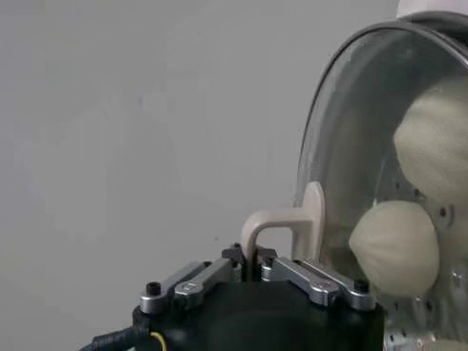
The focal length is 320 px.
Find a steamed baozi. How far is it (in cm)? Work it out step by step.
Location: (393, 240)
Opposite edges: (362, 269), (434, 230)
Apparent size = √((434 − 362)² + (269 − 230)²) = 82 px
Actual size ≈ 6.4 cm
Depth = focal length × actual size ÷ apparent size = 320 × 6.4 ÷ 82 = 25.0 cm
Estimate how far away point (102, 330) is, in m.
0.560
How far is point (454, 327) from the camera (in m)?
0.210
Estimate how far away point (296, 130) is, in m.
0.509
